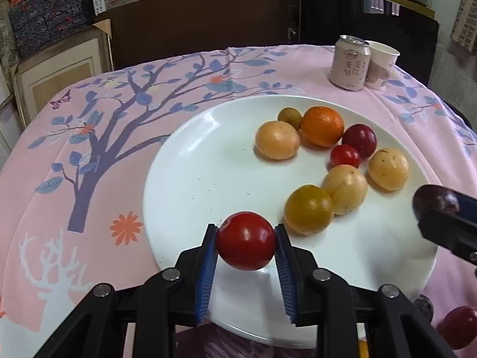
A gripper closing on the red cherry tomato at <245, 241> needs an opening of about 2.9 cm.
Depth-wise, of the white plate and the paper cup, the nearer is the white plate.
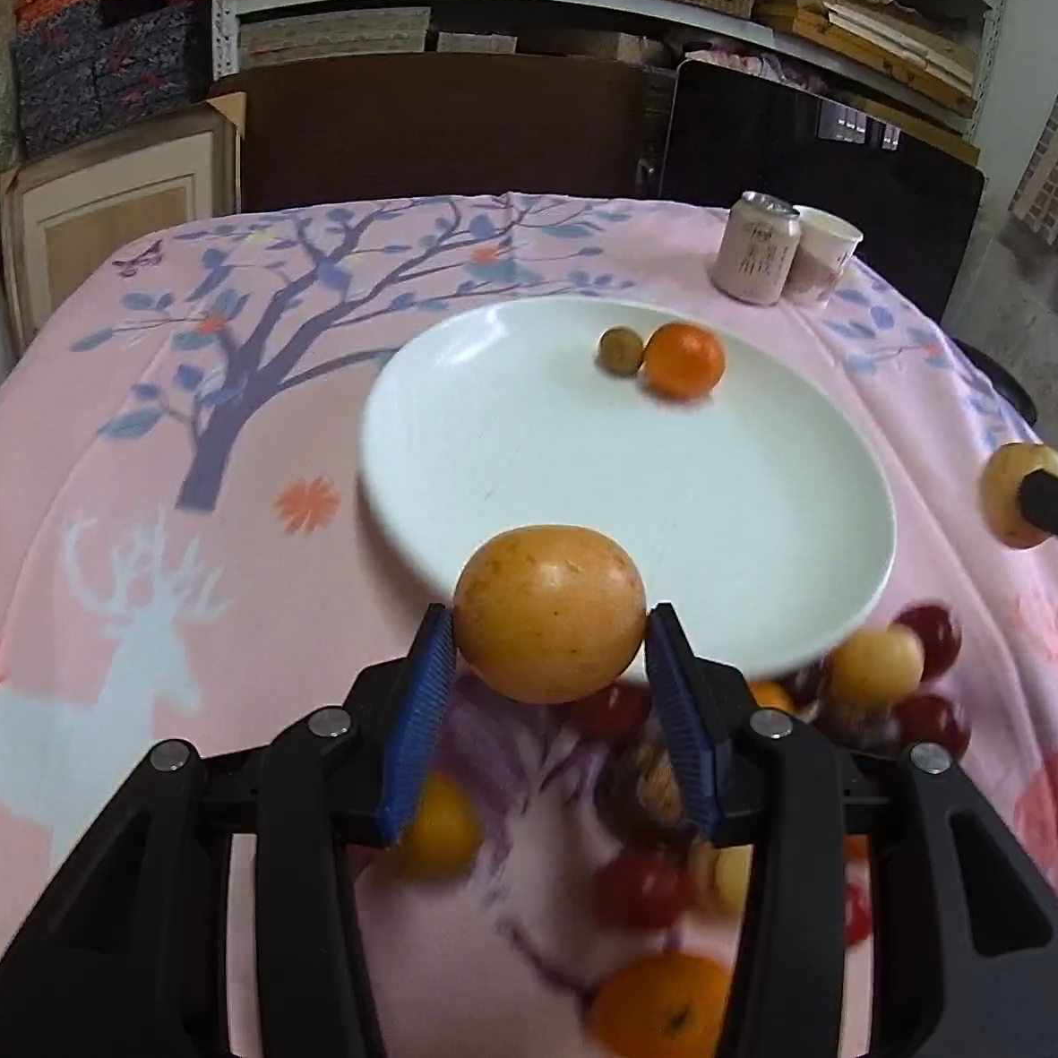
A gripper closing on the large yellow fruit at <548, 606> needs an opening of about 4.2 cm.
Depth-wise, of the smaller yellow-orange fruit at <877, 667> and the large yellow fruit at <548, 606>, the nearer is the large yellow fruit.
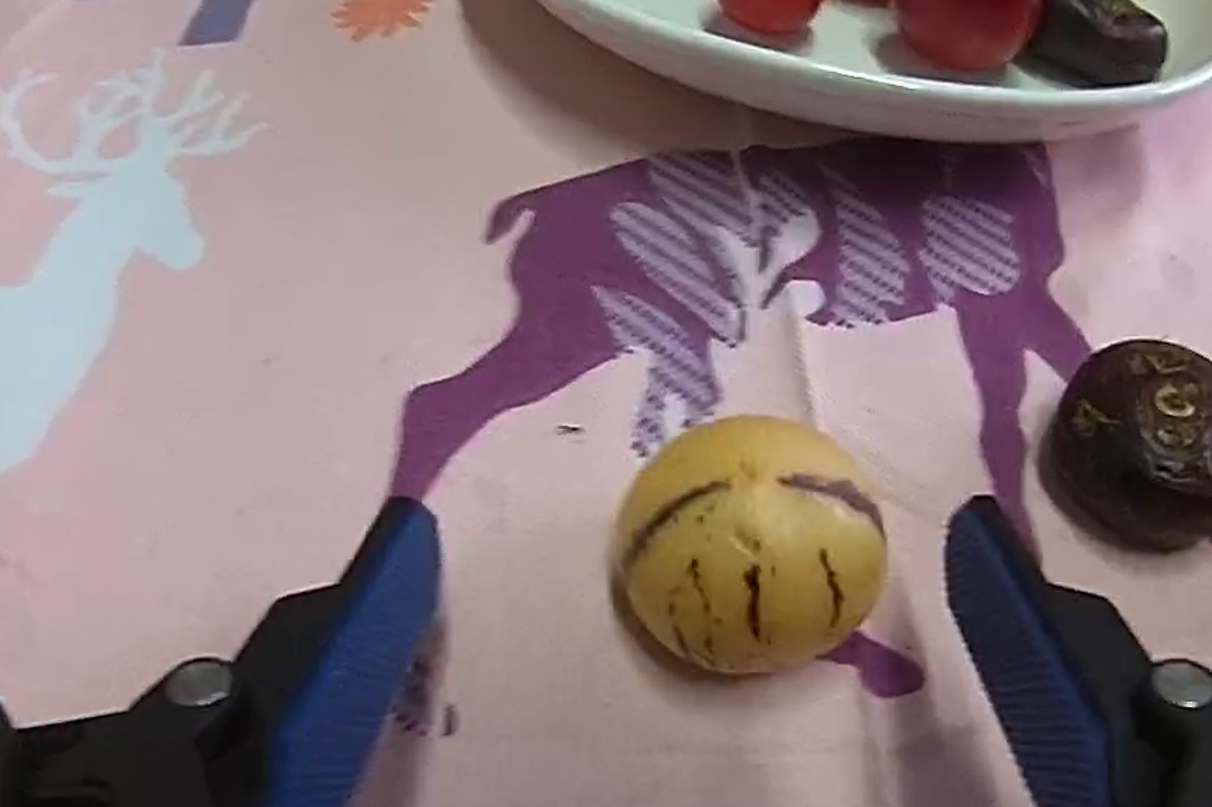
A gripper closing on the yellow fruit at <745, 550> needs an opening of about 3.8 cm.
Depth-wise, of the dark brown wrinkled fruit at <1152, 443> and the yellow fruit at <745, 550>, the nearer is the yellow fruit.
